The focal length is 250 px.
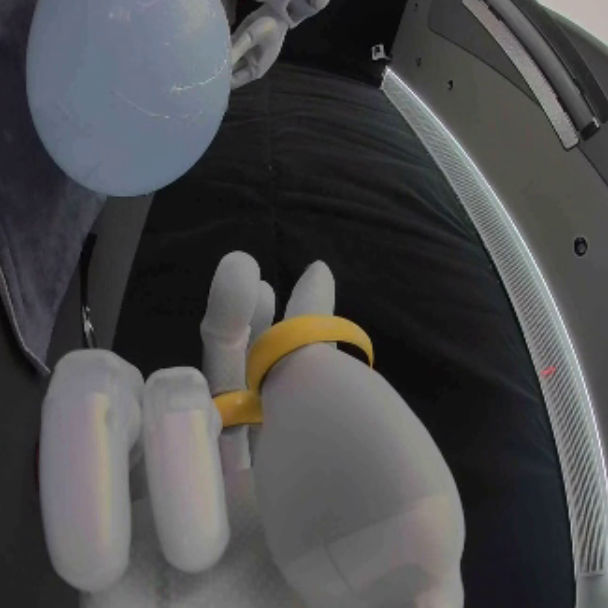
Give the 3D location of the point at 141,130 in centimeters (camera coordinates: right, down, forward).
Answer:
(-10.6, -9.7, 13.4)

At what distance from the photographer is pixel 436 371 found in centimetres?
84.5

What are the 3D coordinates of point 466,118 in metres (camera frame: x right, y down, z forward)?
(1.179, -1.122, 1.473)

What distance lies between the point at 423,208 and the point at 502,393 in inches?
36.18

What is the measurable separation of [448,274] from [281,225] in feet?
2.700

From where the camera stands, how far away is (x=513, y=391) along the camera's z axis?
89.7 cm

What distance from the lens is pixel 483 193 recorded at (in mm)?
1391

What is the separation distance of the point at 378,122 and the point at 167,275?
76.35 inches

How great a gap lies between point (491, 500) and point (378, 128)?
205.0cm

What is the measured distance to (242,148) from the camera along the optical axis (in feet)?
3.934

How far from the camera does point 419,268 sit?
1.094 m

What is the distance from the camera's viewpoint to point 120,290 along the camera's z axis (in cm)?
33.8

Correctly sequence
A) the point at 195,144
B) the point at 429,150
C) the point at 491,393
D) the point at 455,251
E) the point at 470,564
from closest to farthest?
the point at 195,144 → the point at 470,564 → the point at 491,393 → the point at 455,251 → the point at 429,150

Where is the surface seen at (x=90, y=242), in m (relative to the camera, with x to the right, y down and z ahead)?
(-0.257, -0.070, 0.239)

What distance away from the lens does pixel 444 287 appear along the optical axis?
1.081m

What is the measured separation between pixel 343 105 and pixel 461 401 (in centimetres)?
192.9

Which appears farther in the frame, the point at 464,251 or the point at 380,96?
the point at 380,96

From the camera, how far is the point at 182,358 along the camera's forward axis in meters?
0.631

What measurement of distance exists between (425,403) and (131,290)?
1.010m

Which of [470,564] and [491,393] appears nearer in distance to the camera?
[470,564]

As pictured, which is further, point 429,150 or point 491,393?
point 429,150

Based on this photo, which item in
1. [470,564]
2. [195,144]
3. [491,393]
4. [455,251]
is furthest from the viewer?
[455,251]

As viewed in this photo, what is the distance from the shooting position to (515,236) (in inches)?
46.28
